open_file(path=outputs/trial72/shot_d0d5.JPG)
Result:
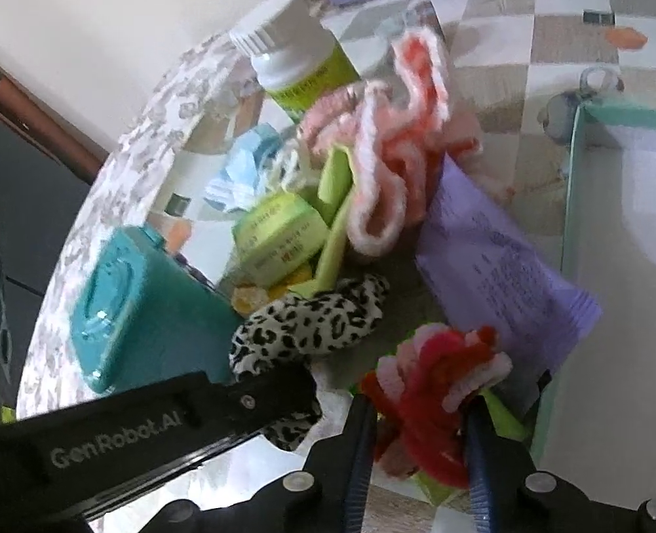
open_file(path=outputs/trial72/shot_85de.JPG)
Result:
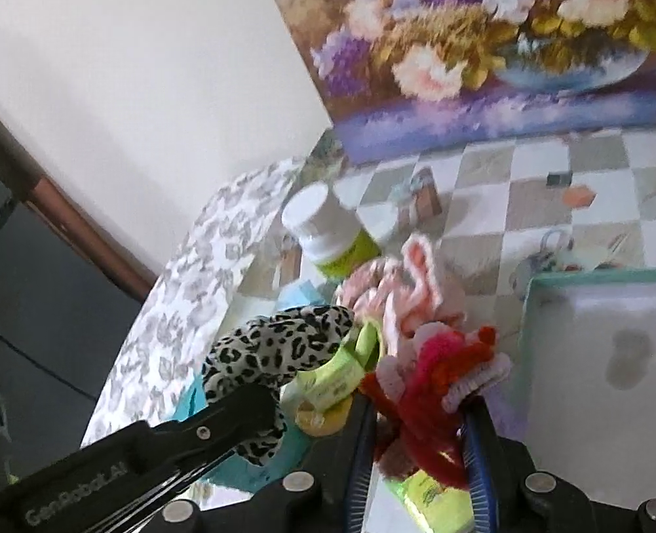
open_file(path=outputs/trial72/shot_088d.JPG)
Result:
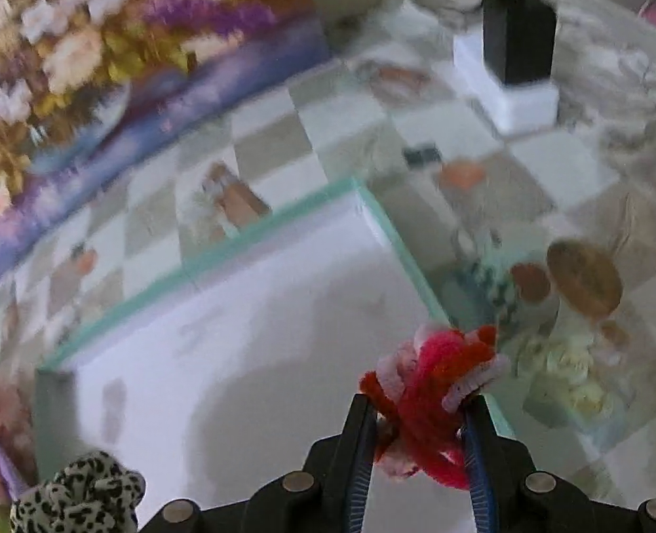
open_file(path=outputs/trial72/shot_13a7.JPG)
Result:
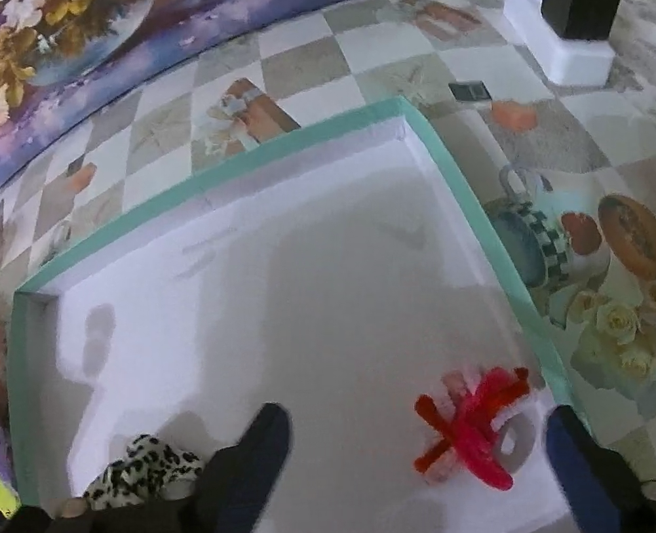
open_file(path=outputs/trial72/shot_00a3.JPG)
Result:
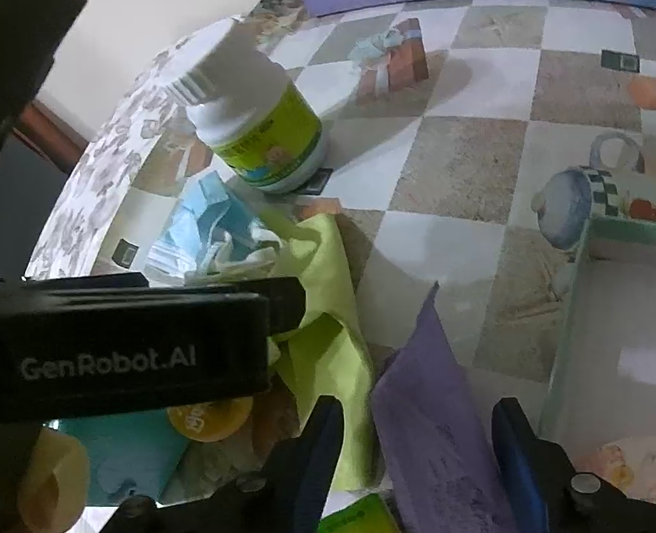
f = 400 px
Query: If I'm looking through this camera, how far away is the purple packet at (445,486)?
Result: 100 millimetres
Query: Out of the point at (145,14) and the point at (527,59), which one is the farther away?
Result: The point at (145,14)
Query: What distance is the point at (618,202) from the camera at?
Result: 144 millimetres
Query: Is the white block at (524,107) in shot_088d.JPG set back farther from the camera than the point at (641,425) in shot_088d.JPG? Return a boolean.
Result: True
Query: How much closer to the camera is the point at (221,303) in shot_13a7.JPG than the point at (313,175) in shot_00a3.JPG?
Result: 37 millimetres
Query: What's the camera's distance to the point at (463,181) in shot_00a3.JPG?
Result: 188 millimetres
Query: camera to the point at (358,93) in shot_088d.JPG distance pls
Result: 330 millimetres
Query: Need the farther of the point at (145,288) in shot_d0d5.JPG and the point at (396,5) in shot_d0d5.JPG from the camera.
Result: The point at (396,5) in shot_d0d5.JPG
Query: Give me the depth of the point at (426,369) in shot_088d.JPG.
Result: 100 millimetres
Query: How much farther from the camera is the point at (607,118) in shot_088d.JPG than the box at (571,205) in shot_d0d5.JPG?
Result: 103 millimetres
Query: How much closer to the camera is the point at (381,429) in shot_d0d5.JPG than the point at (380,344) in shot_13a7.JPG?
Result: 65 millimetres
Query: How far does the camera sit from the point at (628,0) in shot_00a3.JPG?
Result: 186 millimetres
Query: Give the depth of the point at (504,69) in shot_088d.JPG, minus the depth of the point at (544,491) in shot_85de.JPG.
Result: 171 millimetres
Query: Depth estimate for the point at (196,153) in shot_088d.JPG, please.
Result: 363 millimetres
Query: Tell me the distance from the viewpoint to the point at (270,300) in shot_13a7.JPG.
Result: 198 millimetres
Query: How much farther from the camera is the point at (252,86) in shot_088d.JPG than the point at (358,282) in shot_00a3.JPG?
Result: 194 millimetres
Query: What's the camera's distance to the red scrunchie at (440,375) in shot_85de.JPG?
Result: 102 millimetres
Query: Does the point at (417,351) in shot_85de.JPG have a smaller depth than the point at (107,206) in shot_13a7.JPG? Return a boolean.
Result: True
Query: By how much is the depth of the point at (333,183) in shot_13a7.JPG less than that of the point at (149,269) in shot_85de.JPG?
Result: 1293 millimetres
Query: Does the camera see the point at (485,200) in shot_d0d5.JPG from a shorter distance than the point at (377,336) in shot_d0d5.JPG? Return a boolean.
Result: True
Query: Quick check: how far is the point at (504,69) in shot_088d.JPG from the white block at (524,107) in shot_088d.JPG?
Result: 33 millimetres
